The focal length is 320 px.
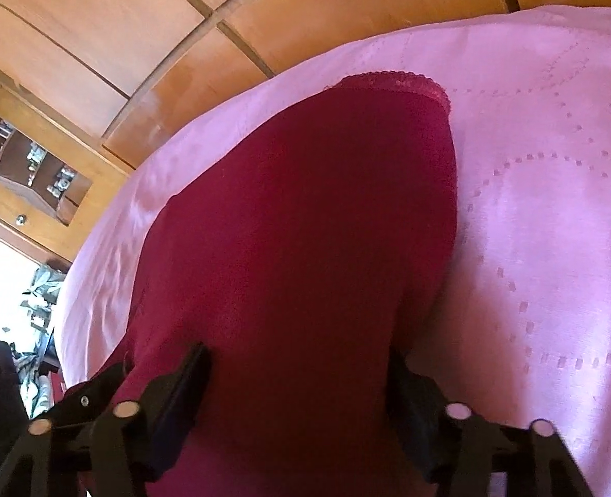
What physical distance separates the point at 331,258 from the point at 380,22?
0.36 metres

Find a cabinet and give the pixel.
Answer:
[7,168]

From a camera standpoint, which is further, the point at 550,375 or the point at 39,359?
the point at 39,359

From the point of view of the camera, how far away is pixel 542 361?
8.7 centimetres

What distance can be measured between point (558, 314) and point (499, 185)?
0.07 m

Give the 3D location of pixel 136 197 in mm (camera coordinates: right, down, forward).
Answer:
(-310, -98, 528)

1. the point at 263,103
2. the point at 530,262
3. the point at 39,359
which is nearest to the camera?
the point at 530,262

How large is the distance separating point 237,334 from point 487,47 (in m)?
0.25

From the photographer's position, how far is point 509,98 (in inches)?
5.74

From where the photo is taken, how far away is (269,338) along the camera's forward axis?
3.94 inches

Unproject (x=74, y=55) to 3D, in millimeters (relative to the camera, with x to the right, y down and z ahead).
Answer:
(-497, -444, 476)

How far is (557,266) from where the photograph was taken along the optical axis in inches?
3.81

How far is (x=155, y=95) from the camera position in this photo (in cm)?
56.5

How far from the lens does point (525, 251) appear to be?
0.11 meters

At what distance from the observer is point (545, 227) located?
0.11 meters

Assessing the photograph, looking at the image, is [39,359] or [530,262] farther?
[39,359]

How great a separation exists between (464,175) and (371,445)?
0.431ft

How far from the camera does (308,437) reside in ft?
0.28
